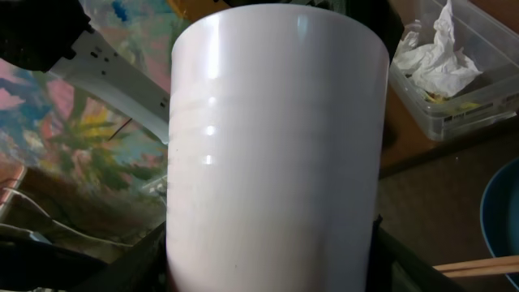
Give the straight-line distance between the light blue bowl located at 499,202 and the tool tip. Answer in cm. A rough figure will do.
35
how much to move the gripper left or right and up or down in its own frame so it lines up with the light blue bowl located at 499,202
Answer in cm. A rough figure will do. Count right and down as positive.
28, 11
